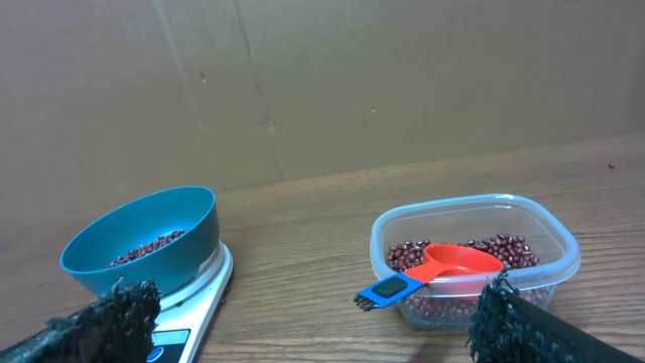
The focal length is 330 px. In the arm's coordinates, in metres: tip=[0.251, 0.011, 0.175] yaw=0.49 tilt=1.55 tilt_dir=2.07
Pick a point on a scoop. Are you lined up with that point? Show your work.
Scoop: pixel (454, 260)
Spot straight below the gripper: below the image
Gap right in the image ≈ 0.091 m
Gap up in the image ≈ 0.156 m
Image right, in the arm's axes = (cos(yaw), sin(yaw)) = (cos(0.49), sin(0.49)) = (0.882, 0.471)
Image up, in the arm's axes = (-sin(yaw), cos(yaw)) = (-0.471, 0.882)
Move = gap right × image right + gap up × image up = 0.091 × (0.882, 0.471) + 0.156 × (-0.471, 0.882) = (0.007, 0.180) m
New position = tip + move = (0.251, 0.011) + (0.007, 0.180) = (0.258, 0.191) m
Length of the move = √(0.007² + 0.180²) = 0.180 m
Lined up (within 0.02 m)? 0.180 ≥ 0.02, so no
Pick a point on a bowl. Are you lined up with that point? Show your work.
Bowl: pixel (177, 208)
Spot straight below the gripper: below the image
Gap right in the image ≈ -0.222 m
Gap up in the image ≈ 0.312 m
Image right, in the arm's axes = (cos(yaw), sin(yaw)) = (cos(0.49), sin(0.49)) = (0.882, 0.471)
Image up, in the arm's axes = (-sin(yaw), cos(yaw)) = (-0.471, 0.882)
Move = gap right × image right + gap up × image up = -0.222 × (0.882, 0.471) + 0.312 × (-0.471, 0.882) = (-0.343, 0.171) m
New position = tip + move = (0.251, 0.011) + (-0.343, 0.171) = (-0.092, 0.182) m
Length of the move = √((-0.343)² + 0.171²) = 0.383 m
Lined up (within 0.02 m)? 0.383 ≥ 0.02, so no
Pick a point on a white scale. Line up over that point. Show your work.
White scale: pixel (188, 307)
Spot straight below the gripper: below the image
Gap right in the image ≈ -0.178 m
Gap up in the image ≈ 0.183 m
Image right, in the arm's axes = (cos(yaw), sin(yaw)) = (cos(0.49), sin(0.49)) = (0.882, 0.471)
Image up, in the arm's axes = (-sin(yaw), cos(yaw)) = (-0.471, 0.882)
Move = gap right × image right + gap up × image up = -0.178 × (0.882, 0.471) + 0.183 × (-0.471, 0.882) = (-0.243, 0.078) m
New position = tip + move = (0.251, 0.011) + (-0.243, 0.078) = (0.008, 0.089) m
Length of the move = √((-0.243)² + 0.078²) = 0.255 m
Already lined up (within 0.02 m)? 0.255 ≥ 0.02, so no
